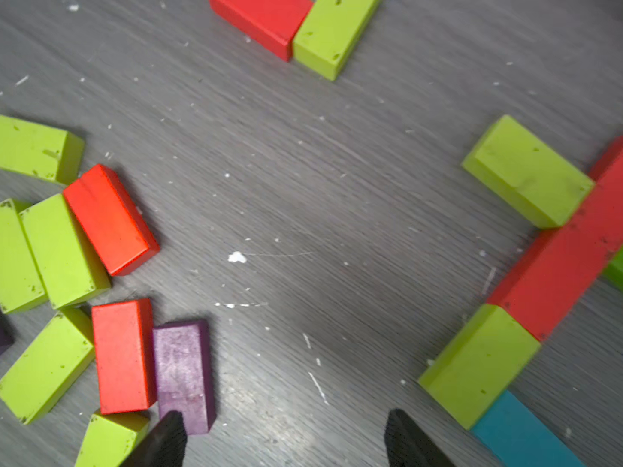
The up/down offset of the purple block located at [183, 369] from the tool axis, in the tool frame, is 4 cm down.
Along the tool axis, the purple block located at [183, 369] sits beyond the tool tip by 6 cm.
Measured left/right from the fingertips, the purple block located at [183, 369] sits 6 cm to the left.
